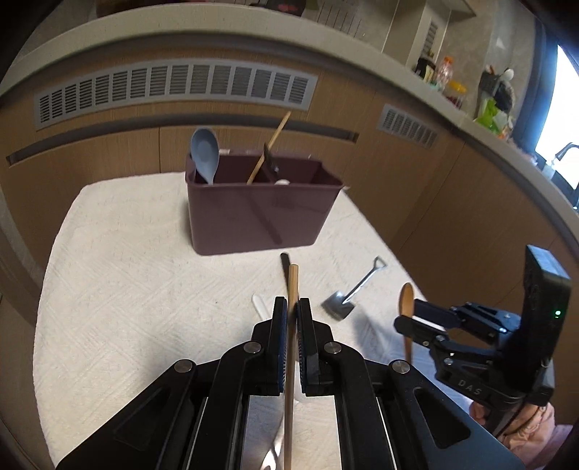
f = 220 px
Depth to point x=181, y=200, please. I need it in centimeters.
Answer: 33.1 centimeters.
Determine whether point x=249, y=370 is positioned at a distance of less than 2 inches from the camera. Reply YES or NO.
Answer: NO.
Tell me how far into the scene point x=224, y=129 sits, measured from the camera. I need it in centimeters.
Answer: 37.2 centimeters.
